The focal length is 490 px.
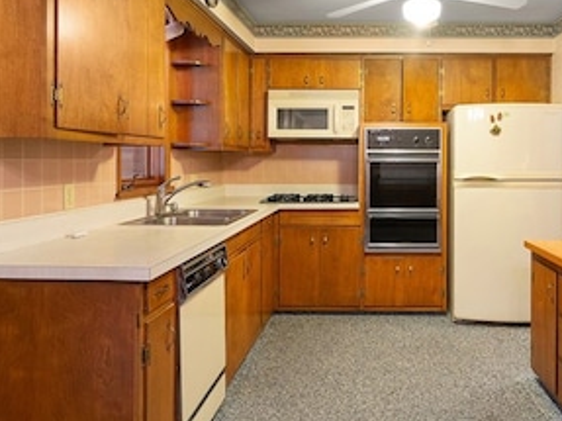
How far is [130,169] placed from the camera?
3135mm

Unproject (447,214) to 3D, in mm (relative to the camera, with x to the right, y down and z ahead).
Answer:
(1431, 25, 3998)

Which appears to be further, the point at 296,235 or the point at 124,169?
the point at 296,235

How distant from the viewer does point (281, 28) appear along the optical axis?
4401mm

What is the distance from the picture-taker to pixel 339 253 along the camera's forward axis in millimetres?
4169

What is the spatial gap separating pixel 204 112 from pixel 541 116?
2.58m

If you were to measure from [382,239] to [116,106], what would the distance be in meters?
2.55

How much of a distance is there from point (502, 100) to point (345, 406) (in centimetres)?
297

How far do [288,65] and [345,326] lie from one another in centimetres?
232

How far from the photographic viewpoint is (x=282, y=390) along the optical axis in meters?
2.82

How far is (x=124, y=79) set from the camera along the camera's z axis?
225 centimetres

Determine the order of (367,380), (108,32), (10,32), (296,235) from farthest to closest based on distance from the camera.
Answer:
(296,235)
(367,380)
(108,32)
(10,32)

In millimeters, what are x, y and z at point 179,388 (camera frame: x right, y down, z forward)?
(-366, 680, 2076)

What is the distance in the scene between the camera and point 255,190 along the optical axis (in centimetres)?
489

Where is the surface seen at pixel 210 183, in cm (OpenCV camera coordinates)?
(-56, -26, 445)

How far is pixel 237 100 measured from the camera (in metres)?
4.06

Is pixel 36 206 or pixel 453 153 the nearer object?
pixel 36 206

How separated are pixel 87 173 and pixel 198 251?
85 cm

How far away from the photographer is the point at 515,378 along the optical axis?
9.04 ft

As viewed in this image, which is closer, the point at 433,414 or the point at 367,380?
the point at 433,414

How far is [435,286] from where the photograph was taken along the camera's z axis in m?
4.03

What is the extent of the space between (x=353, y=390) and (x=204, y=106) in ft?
7.30

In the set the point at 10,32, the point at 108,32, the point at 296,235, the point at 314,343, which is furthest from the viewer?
the point at 296,235
